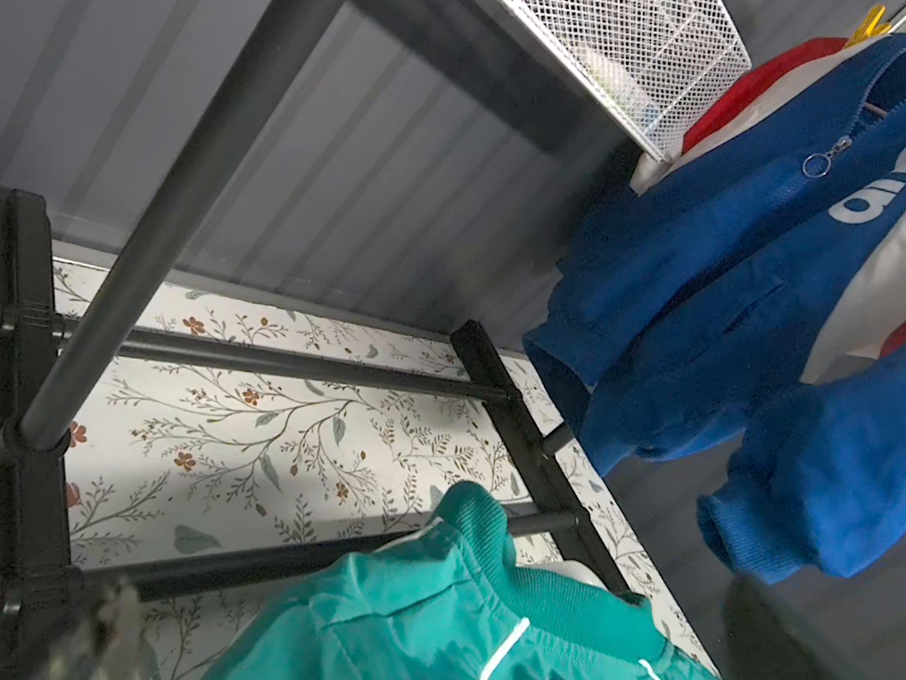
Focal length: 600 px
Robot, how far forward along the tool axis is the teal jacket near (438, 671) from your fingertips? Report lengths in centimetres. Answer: 9
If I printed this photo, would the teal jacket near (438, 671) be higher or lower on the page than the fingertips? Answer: lower
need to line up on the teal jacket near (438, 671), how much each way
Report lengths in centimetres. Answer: 1 to the right, 17 down
